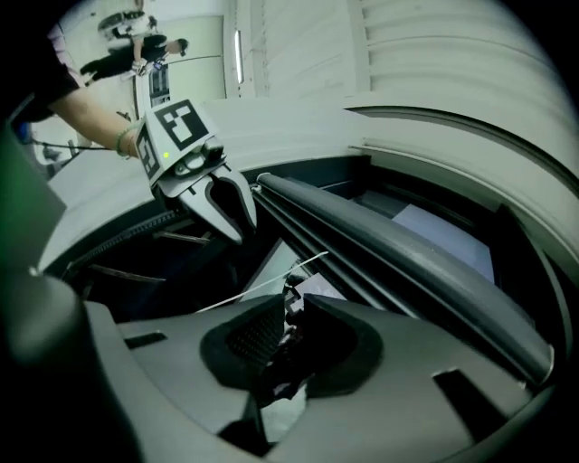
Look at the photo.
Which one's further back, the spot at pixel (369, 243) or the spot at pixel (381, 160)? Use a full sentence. Of the spot at pixel (369, 243) and the spot at pixel (381, 160), the more distant from the viewpoint is the spot at pixel (381, 160).
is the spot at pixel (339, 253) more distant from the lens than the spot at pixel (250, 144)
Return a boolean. false
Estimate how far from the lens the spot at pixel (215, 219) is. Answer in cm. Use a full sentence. The spot at pixel (215, 219) has a depth from the camera of 15.6cm.
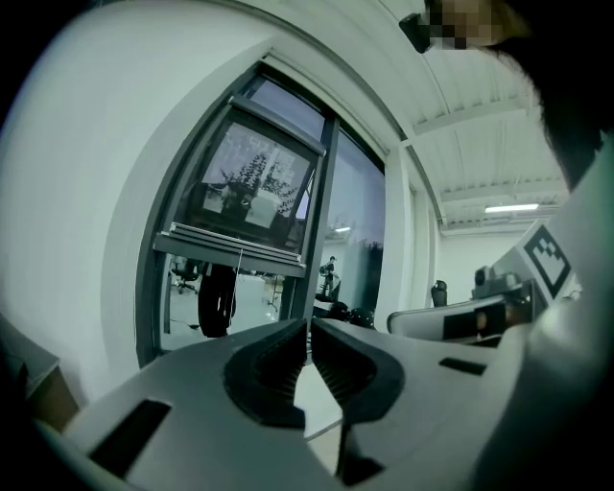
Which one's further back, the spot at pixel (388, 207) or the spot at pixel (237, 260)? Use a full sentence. Of the spot at pixel (388, 207) and the spot at pixel (237, 260), the more distant from the viewpoint is the spot at pixel (388, 207).
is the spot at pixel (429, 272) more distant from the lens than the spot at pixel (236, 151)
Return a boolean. true
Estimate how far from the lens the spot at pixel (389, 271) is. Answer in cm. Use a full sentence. The spot at pixel (389, 271) has a depth from the camera of 119.6cm.
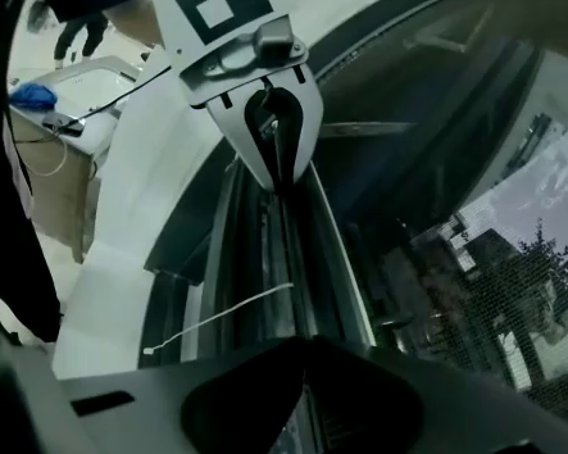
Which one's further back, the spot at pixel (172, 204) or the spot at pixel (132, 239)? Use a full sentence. Of the spot at pixel (172, 204) and the spot at pixel (132, 239), the more distant from the viewpoint is the spot at pixel (132, 239).
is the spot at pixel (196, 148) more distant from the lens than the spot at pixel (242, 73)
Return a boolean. true
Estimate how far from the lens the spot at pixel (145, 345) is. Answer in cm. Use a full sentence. The spot at pixel (145, 345) has a depth from the camera of 53.8cm.
